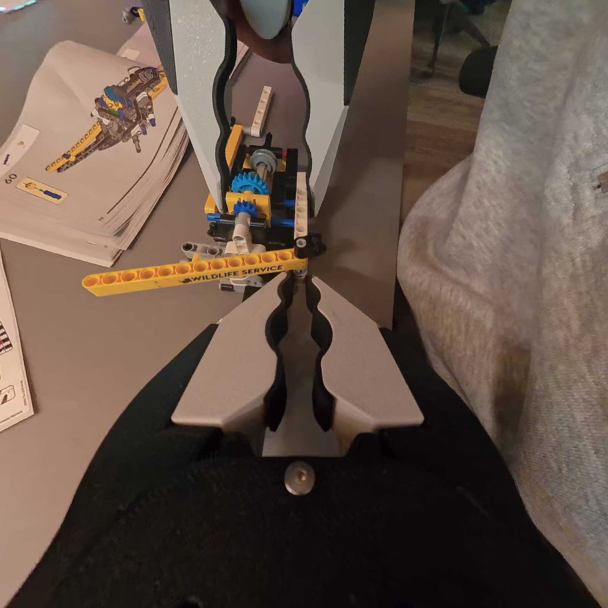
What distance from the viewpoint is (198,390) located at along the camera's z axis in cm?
7.2

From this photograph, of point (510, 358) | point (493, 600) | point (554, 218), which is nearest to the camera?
point (493, 600)

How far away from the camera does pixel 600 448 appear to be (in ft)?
0.265

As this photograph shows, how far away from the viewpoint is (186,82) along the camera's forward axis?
0.418 ft

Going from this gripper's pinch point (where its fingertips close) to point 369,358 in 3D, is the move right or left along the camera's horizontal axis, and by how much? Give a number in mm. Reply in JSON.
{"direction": "right", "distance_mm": 21}

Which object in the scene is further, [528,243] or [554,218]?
[528,243]

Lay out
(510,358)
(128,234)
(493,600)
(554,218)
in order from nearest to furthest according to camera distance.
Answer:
(493,600) → (554,218) → (510,358) → (128,234)

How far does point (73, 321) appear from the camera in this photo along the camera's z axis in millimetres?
167

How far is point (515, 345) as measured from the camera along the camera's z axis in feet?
0.425

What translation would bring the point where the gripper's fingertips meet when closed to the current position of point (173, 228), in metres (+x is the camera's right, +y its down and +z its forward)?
(-0.101, -0.044, 0.045)

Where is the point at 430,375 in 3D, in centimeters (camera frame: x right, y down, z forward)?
(3.8, 2.2, 7.7)

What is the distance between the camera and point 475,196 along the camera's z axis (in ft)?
0.527

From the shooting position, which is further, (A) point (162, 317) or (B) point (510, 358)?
(A) point (162, 317)

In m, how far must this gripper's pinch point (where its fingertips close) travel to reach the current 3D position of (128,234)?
0.142

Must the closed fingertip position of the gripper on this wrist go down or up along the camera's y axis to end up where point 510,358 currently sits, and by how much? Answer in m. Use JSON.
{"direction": "down", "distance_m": 0.042}

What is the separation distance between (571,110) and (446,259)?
86mm

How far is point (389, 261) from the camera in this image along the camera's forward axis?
0.647ft

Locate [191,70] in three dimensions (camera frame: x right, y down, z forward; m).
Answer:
(-0.055, -0.114, 0.124)

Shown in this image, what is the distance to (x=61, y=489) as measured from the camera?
133 mm

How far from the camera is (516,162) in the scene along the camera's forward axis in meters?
0.149

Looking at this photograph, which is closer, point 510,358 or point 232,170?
point 510,358

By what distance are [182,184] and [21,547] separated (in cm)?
23.9

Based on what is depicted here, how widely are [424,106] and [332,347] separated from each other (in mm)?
1868

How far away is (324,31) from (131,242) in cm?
17.4

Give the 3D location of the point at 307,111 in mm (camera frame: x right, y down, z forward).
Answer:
(2, -106, 141)

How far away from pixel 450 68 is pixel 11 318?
233.1cm

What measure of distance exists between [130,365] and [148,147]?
0.183 meters
